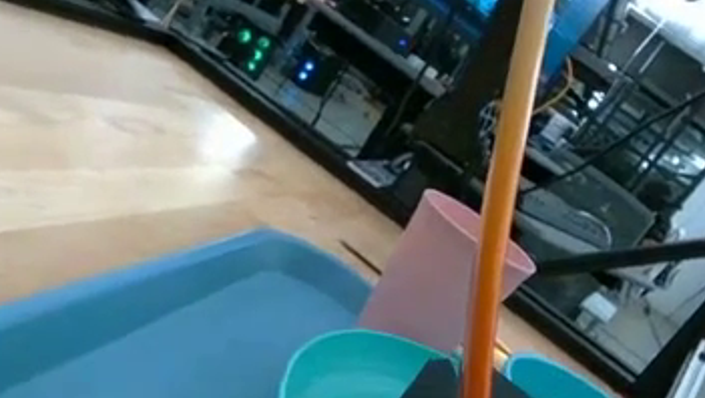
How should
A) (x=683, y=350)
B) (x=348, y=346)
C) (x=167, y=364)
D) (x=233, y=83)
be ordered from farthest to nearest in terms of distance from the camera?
(x=233, y=83)
(x=683, y=350)
(x=348, y=346)
(x=167, y=364)

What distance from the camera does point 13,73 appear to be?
1.569 feet

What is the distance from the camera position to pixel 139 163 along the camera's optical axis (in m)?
0.469

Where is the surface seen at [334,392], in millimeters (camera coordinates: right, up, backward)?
(-9, -95, -312)

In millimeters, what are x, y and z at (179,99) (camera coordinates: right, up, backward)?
(-173, 99, -682)

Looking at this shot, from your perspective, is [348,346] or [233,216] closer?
[348,346]

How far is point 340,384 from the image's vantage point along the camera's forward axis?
320mm

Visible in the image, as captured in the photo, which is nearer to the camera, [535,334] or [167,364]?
[167,364]

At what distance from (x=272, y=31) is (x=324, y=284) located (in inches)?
184.97

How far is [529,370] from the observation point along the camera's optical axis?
0.991 ft

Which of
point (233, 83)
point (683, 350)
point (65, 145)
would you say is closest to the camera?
point (65, 145)

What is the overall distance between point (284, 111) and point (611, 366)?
0.507m

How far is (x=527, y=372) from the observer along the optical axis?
302mm

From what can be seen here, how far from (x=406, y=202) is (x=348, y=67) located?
67.0 centimetres

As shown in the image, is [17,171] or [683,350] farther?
[683,350]

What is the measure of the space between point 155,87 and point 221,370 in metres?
0.431

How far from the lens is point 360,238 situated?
0.627 metres

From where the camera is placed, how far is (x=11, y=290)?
27.2 cm

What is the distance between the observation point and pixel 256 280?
1.324 ft

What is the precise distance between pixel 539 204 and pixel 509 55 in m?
0.471

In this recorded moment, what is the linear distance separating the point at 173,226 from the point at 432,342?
17.5cm

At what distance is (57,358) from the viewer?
0.241 m

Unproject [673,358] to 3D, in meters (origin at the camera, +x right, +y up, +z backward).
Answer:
(0.353, -0.174, -0.680)
